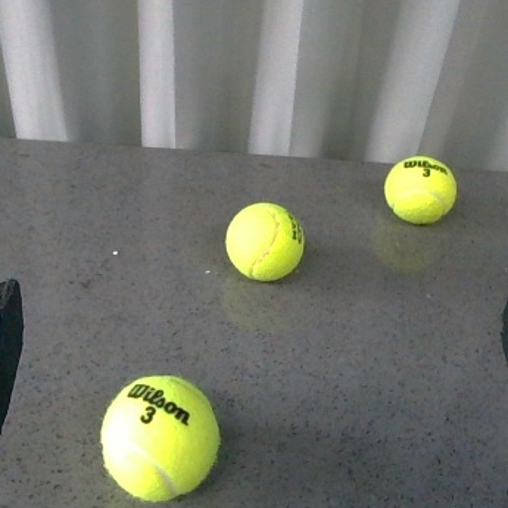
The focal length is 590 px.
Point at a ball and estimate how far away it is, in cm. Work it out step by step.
Pixel: (161, 438)
Opposite edges: (102, 438), (218, 438)
Span in the image = 218 - 102 = 116 px
Actual span ≈ 6.6 cm
Distance from the camera = focal length * actual span / span in the image = 590 * 6.6 / 116 = 33.6 cm
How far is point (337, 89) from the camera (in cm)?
67.0
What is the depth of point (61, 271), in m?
0.51
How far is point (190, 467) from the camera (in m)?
0.32
